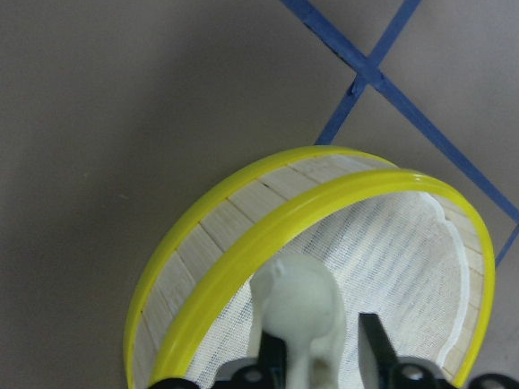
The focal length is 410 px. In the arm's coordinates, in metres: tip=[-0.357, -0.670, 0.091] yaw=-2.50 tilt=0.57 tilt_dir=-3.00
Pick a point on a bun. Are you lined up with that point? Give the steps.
Bun: pixel (296, 310)
Going straight down, the gripper lands at: (321, 339)
Offset right in the picture ≈ -0.012 m
Offset up in the picture ≈ 0.018 m
Picture right, in the arm's axes = (cos(yaw), sin(yaw)) = (cos(-2.50), sin(-2.50)) = (-0.801, -0.598)
Picture up, in the arm's axes = (-sin(yaw), cos(yaw)) = (0.598, -0.801)
Move = offset right × picture right + offset up × picture up = -0.012 × (-0.801, -0.598) + 0.018 × (0.598, -0.801) = (0.020, -0.007) m
Goal = tip + move = (-0.357, -0.670) + (0.020, -0.007) = (-0.337, -0.677) m
Length of the move = √(0.020² + (-0.007)²) = 0.021 m
Lined up (within 0.02 m)? 0.021 ≥ 0.02, so no
